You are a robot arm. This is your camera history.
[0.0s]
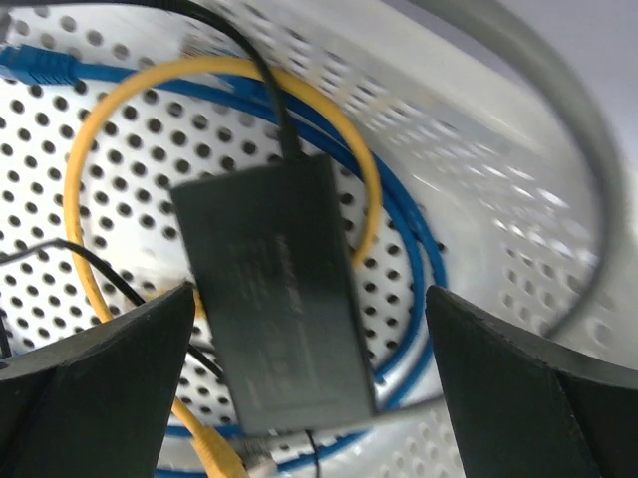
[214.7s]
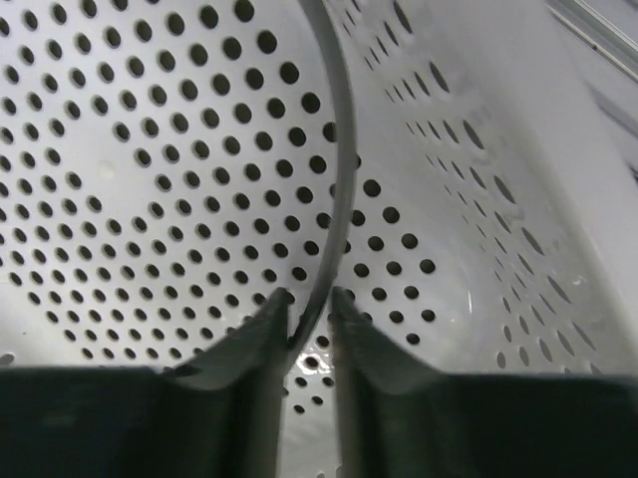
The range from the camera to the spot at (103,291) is 6.9 in.
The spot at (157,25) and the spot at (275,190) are 2.7 in apart.
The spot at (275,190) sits 5.7 in from the camera.
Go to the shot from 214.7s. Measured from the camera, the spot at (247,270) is 6.2 in away.
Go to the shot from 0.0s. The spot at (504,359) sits 3.5 in from the camera.
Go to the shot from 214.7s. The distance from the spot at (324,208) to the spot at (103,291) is 4.3 in.
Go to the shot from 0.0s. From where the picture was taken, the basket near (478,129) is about 3.6 in away.
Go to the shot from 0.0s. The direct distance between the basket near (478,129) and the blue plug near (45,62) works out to 6.5 in.
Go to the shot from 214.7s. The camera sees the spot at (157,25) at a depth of 5.2 in.
